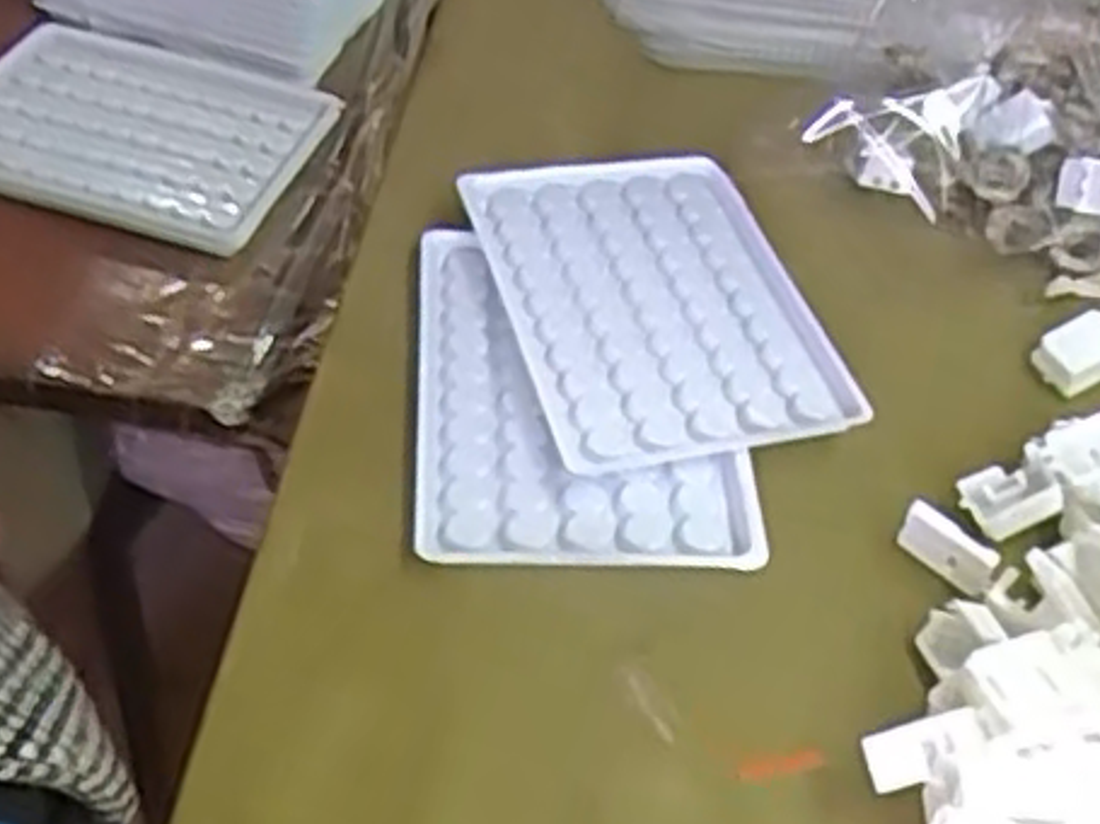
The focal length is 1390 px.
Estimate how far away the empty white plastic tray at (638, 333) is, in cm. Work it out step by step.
Endpoints: (457, 180), (870, 419)
Actual span ≈ 14.9 cm
Span in the image = √((870 - 457)² + (419 - 180)²) = 477 px
Depth = focal length · actual span / span in the image = 1390 · 14.9 / 477 = 43.4 cm
